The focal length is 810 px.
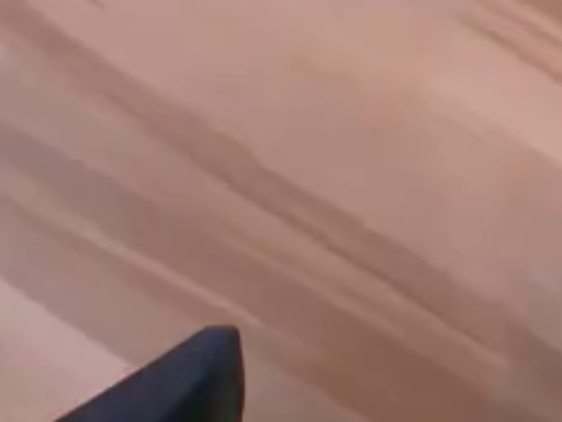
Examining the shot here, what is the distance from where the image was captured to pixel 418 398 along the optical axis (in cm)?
17.2

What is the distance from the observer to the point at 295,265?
18.1 centimetres

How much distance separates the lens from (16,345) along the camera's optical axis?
0.607ft

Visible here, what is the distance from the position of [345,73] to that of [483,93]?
3.2 cm

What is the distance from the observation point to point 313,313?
178 mm

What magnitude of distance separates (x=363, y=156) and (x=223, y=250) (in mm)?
38

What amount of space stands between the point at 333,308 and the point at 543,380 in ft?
0.157

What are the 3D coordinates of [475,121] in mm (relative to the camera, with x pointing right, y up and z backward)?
(45, 21, -182)

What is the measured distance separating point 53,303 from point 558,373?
0.366ft

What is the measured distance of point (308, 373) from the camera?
0.176m

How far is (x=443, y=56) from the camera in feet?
0.610

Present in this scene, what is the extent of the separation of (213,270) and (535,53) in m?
0.089

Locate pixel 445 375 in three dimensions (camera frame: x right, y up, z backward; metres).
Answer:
(0.036, -0.036, -0.172)

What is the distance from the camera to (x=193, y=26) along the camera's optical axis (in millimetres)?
195

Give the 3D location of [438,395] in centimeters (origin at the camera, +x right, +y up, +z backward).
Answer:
(3.4, -4.0, -17.1)

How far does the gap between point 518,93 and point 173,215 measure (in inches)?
3.27

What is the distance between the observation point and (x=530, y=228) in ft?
0.576

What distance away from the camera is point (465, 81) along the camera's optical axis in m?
0.184
